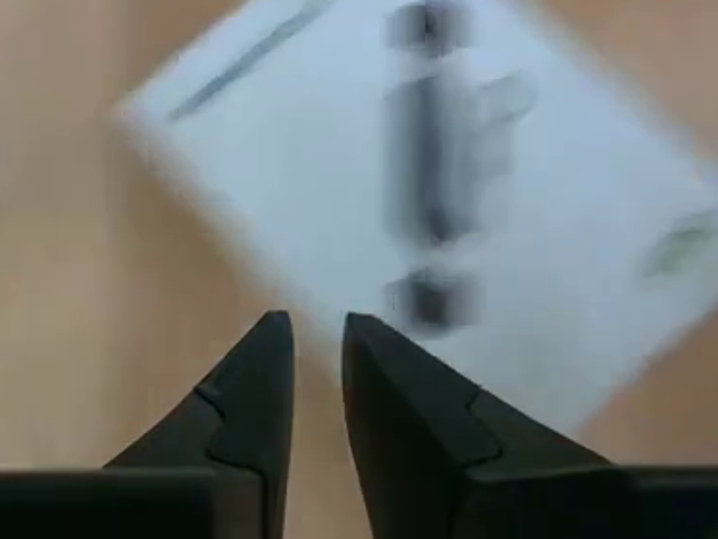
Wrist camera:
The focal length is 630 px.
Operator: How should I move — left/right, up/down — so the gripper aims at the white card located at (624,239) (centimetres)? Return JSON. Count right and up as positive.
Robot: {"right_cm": 6.8, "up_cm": 0.8}
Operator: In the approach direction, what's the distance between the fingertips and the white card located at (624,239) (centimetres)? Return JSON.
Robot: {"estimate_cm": 3.3}
